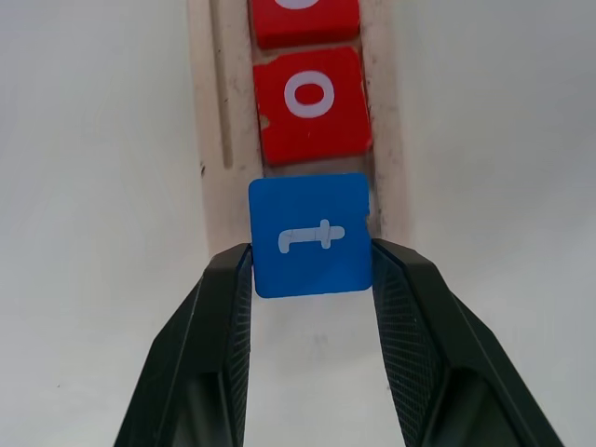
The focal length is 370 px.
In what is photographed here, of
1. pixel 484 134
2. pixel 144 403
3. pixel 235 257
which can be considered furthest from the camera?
pixel 484 134

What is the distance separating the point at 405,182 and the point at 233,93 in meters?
0.059

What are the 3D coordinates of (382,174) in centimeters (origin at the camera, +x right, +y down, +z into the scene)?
(2.7, -1.4, 11.1)

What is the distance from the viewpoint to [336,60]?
0.105 m

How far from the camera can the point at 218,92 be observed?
0.362 ft

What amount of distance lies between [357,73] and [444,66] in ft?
0.127

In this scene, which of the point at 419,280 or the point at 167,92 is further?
the point at 167,92

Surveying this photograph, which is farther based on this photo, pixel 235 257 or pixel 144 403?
pixel 235 257

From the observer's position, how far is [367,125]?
105mm

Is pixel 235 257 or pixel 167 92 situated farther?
pixel 167 92

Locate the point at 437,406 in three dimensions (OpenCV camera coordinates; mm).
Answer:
(24, 31, 60)

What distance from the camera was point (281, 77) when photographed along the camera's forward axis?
105 millimetres

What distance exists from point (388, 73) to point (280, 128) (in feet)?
0.125

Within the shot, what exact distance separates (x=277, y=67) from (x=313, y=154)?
0.089 ft

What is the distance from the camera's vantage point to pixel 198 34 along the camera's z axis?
0.111 m

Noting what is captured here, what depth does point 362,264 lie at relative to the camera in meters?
0.094

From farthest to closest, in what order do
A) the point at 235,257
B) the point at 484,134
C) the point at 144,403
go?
the point at 484,134 > the point at 235,257 > the point at 144,403

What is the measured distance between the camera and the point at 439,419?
6.1cm

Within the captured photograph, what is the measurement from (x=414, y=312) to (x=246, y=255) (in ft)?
0.139

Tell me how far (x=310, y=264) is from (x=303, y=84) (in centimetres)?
5.2

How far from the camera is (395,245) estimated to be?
9.3 cm

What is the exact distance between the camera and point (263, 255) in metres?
0.094

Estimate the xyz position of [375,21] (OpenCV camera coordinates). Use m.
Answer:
(0.025, -0.061, 0.111)
